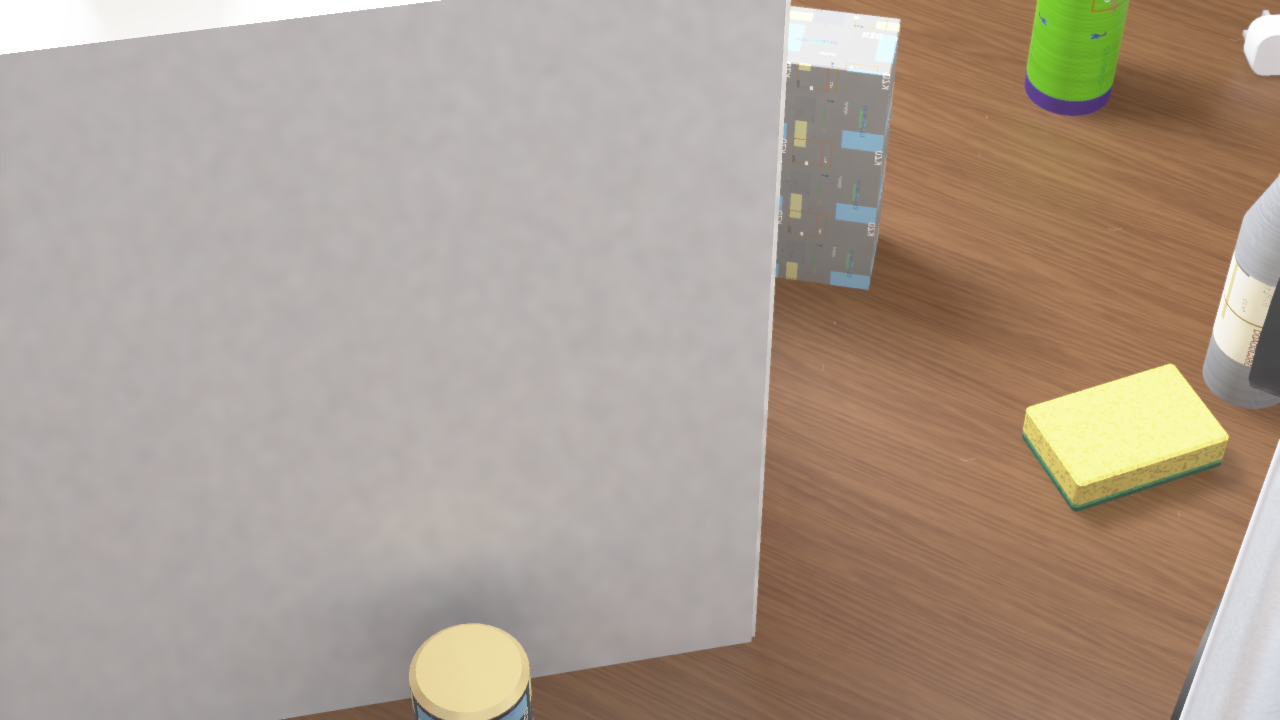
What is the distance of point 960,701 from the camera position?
129.7cm

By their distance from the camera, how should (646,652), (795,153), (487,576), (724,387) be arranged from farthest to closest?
(795,153) > (646,652) > (487,576) > (724,387)

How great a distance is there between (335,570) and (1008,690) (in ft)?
1.367

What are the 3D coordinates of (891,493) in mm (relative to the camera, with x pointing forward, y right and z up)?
(1410, 166, -88)

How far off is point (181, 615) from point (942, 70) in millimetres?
807

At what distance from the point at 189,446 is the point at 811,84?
0.518 metres

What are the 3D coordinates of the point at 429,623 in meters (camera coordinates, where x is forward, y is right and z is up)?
(1.251, -0.123, -0.154)

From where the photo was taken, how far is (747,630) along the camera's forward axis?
131.9 cm

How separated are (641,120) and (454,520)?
0.956 ft

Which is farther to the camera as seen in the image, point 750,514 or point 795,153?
point 795,153

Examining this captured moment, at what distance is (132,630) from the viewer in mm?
1203

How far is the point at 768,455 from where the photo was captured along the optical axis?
4.701 ft

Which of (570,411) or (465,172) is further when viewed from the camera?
(570,411)

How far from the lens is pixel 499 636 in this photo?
3.878 ft

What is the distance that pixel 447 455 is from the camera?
1149 millimetres

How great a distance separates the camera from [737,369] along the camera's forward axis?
1144 millimetres

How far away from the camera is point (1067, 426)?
4.627 feet
